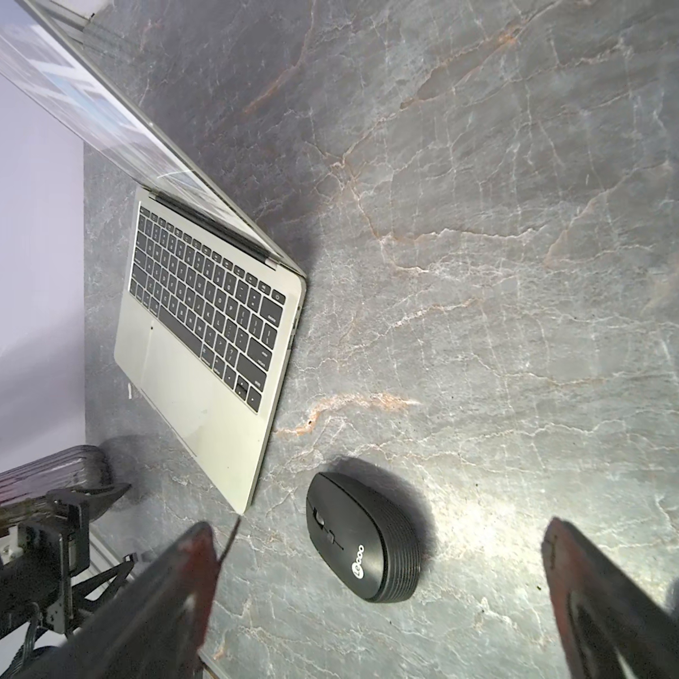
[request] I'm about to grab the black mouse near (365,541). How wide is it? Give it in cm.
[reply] About 6.0 cm.
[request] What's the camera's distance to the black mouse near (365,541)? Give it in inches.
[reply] About 9.3 in.
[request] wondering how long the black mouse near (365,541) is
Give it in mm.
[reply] About 94 mm.
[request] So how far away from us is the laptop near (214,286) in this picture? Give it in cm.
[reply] About 36.4 cm.
